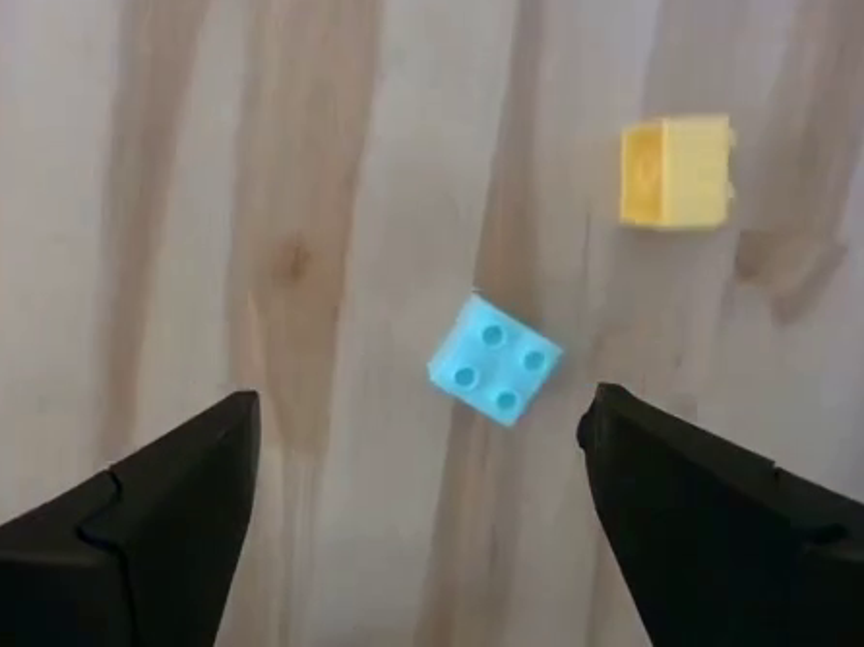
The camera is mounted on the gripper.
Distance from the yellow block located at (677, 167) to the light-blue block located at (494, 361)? The Euclidean distance from the light-blue block located at (494, 361) to the yellow block located at (677, 167) measures 3 in.
